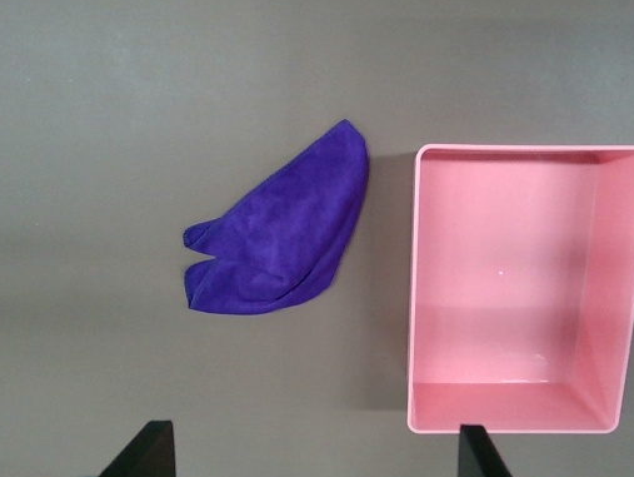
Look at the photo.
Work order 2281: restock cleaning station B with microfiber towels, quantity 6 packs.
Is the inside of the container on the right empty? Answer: Yes, it's empty.
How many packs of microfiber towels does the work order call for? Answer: 6 packs
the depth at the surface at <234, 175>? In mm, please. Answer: 598 mm
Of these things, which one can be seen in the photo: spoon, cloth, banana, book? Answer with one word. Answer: Cloth
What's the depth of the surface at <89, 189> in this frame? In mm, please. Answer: 616 mm
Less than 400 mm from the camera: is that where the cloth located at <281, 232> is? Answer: nope
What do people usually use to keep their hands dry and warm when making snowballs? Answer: Gloves or mittens
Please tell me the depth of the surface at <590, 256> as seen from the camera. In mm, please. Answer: 571 mm
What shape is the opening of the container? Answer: It is a rectangle with rounded corners.
